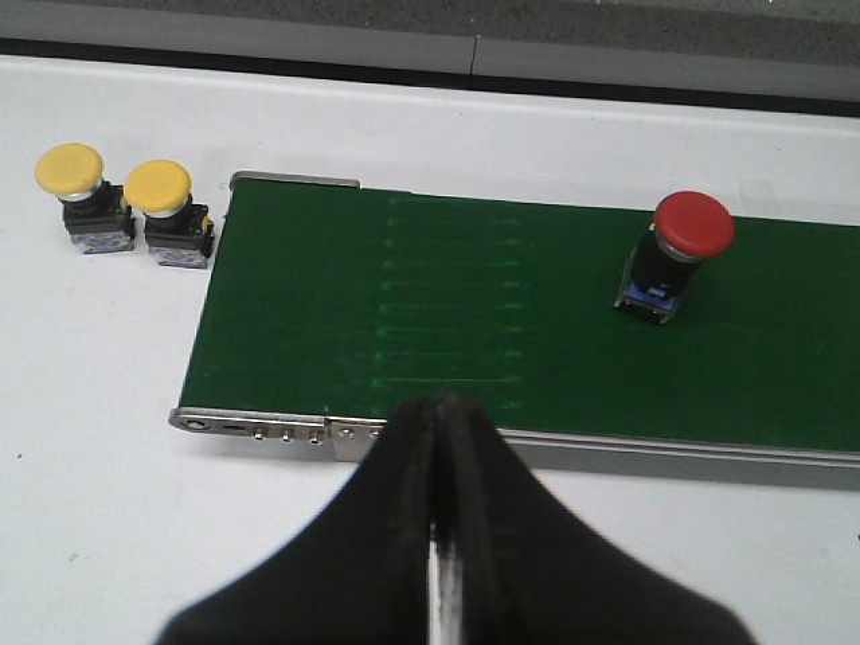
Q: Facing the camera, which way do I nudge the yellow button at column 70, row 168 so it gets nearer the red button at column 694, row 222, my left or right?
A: left
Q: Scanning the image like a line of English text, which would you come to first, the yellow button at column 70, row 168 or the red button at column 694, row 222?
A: the yellow button
